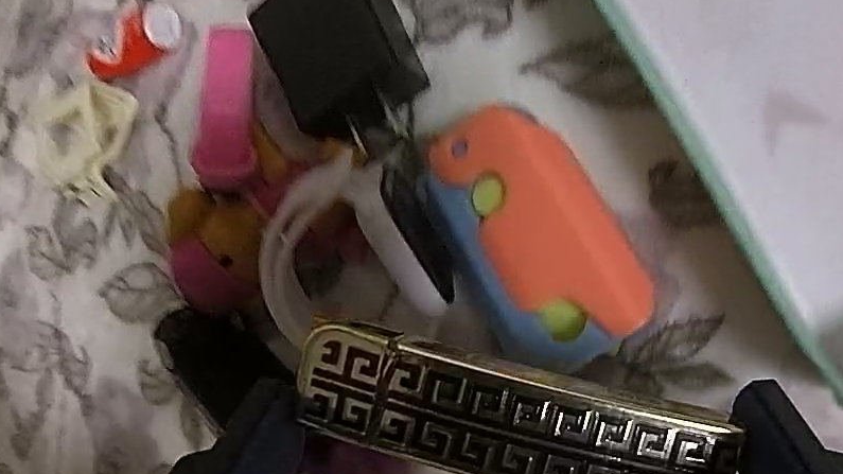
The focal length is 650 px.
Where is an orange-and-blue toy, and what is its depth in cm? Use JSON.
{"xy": [547, 230], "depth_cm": 15.6}
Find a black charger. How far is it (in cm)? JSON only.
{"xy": [335, 39], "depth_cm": 18.2}
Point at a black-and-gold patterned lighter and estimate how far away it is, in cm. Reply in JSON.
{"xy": [515, 432], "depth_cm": 10.8}
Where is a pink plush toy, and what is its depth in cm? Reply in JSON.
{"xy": [213, 251], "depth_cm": 18.1}
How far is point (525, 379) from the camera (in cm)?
10.9
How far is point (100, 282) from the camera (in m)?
0.25
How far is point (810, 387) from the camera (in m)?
0.15
